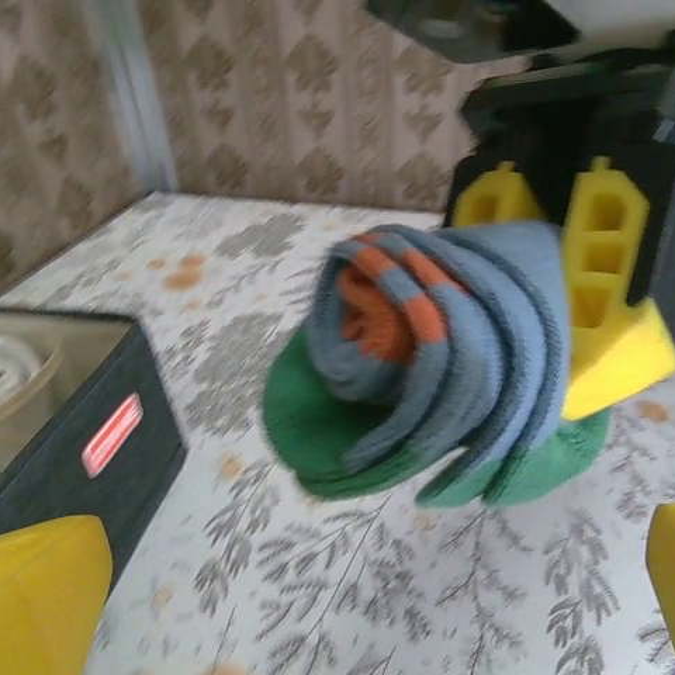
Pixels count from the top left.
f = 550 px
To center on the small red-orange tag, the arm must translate left.
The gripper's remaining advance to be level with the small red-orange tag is 168 millimetres.
